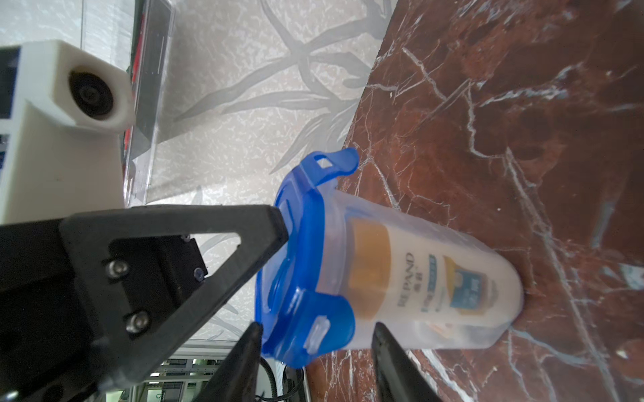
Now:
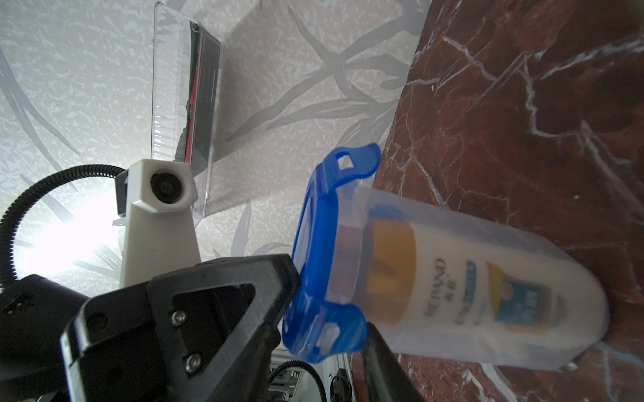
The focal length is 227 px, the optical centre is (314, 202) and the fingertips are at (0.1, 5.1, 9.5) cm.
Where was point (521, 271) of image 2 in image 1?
[467, 262]
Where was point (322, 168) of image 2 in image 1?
[299, 166]
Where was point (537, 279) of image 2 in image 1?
[478, 268]
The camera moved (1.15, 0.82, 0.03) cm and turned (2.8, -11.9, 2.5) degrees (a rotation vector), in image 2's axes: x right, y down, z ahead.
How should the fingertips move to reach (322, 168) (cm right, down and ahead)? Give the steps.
In image 1: (299, 166)
Lens distortion: small
With the camera's turn undone = (299, 166) rotated by (-2.8, 11.9, -2.5) degrees = (345, 177)
Parallax in x = 345 − 322 = 23 px
Pixels from centre = 345 − 314 = 31 px
Depth = (focal length × move right − pixels from centre × move ahead) / parallax = (227 × 1.15 − 31 × 0.03) / 23 = (261.05 − 0.93) / 23 = 260.12 / 23 = 11.3 cm
Right of the camera = (x − centre x) × depth / focal length = (322 − 314) × 11.3 / 227 = 0.4 cm
Down from the camera = (y − centre y) × depth / focal length = (168 − 202) × 11.3 / 227 = -1.7 cm
Offset = (right, down, depth) − fingertips = (0.4, -1.7, 11.3) − (0.1, 5.1, 9.5) = (0.3, -6.8, 1.8) cm
Between the fingers? no
